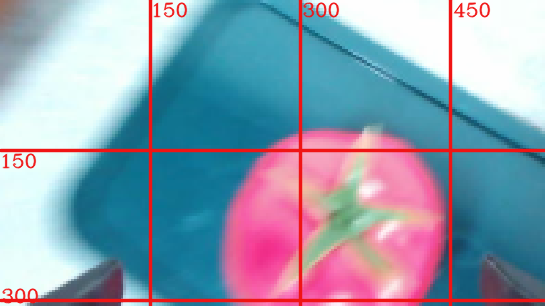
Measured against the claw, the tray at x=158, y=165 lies left.
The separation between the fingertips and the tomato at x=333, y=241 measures 4.5 cm.
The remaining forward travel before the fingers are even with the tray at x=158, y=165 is 12.8 cm.
